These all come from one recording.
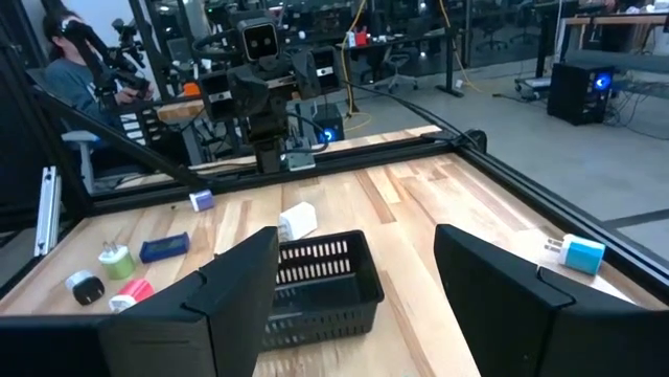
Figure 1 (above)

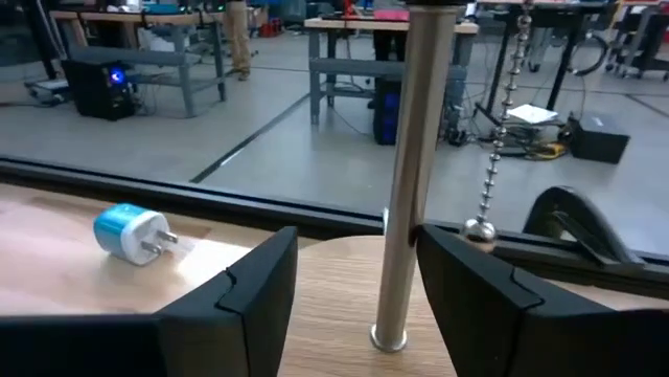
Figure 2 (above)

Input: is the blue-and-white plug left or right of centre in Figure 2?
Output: Left
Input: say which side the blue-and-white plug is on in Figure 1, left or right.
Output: Right
